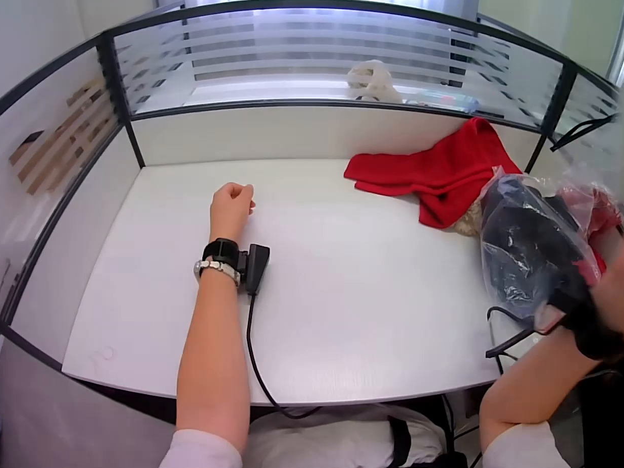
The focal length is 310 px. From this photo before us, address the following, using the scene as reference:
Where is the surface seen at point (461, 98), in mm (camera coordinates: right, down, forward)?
(435, -401, 772)

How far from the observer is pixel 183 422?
0.872 feet

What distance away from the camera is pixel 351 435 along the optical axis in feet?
1.17

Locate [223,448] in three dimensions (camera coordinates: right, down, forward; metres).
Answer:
(-0.085, 0.203, 0.235)

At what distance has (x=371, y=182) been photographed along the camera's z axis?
1.985ft

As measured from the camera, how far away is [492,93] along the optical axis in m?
0.81

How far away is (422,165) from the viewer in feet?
1.94

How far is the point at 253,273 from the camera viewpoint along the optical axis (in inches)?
16.76

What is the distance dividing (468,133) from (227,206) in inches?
19.69

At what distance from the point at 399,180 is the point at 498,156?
0.23 meters

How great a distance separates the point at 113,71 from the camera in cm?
46.9

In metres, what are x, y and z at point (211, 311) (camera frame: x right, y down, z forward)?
(-0.123, 0.094, 0.359)

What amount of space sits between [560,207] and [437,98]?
20.04 inches

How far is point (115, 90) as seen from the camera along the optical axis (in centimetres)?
49.4

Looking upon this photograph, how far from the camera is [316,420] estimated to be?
0.40m

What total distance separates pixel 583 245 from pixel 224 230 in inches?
22.65
